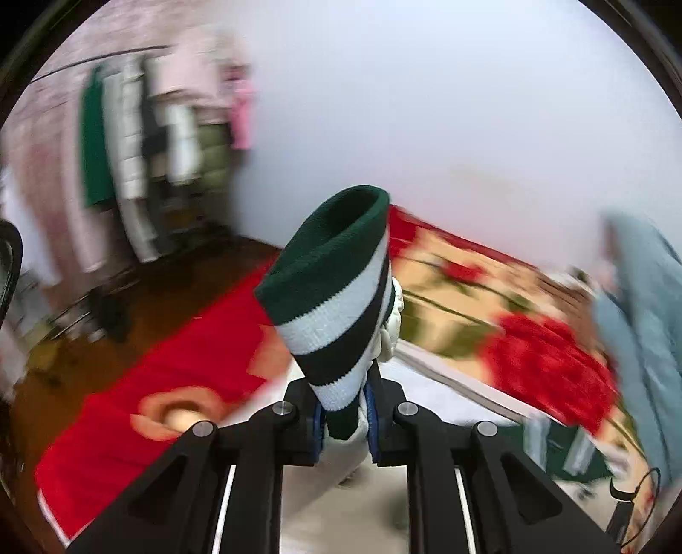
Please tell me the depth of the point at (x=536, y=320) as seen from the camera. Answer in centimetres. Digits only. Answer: 53.3
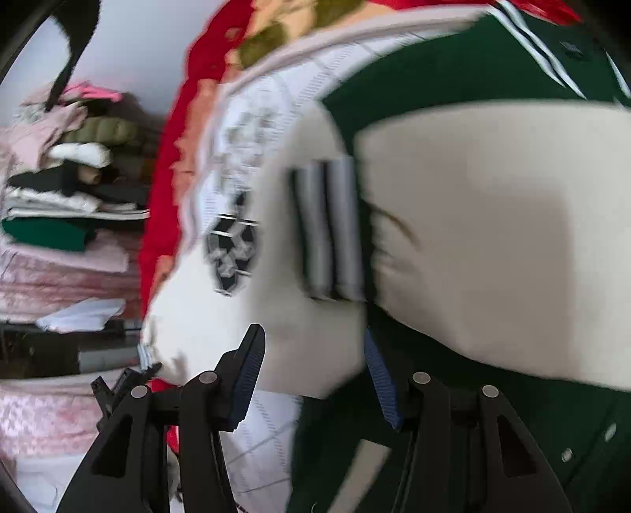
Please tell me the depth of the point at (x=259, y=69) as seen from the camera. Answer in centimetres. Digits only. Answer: 29.3
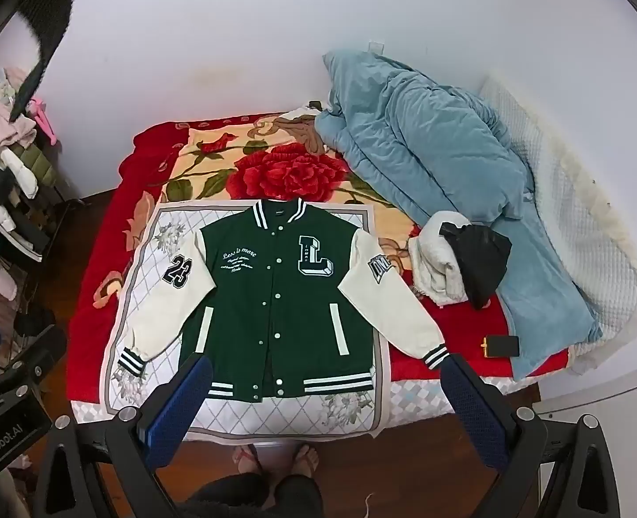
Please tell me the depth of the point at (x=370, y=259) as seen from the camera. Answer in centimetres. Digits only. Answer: 77.6
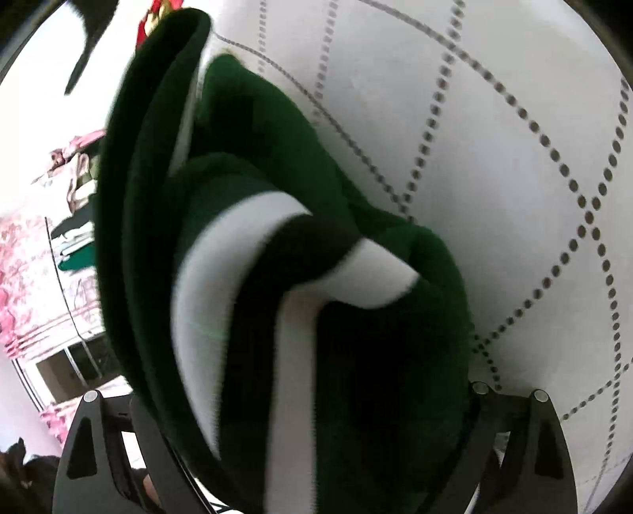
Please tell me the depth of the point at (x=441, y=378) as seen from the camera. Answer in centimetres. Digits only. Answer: 5.6
